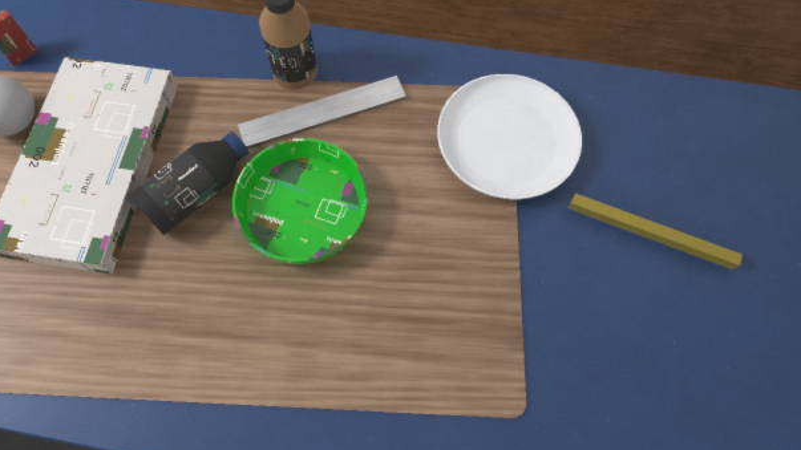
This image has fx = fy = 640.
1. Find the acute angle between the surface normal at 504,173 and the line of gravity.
0°.
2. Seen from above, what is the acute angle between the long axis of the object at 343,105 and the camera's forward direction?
66°.
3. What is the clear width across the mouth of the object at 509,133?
15.4 centimeters.
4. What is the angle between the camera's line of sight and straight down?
22°.
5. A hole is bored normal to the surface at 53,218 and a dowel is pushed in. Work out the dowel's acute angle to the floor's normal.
0°.
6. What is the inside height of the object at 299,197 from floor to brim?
2.7 centimeters.
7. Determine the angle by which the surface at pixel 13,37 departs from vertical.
0°.
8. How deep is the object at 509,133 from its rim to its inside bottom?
1.6 centimeters.
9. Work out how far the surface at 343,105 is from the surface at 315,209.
13.1 centimeters.
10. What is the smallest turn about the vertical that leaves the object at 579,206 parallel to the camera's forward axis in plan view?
70°.
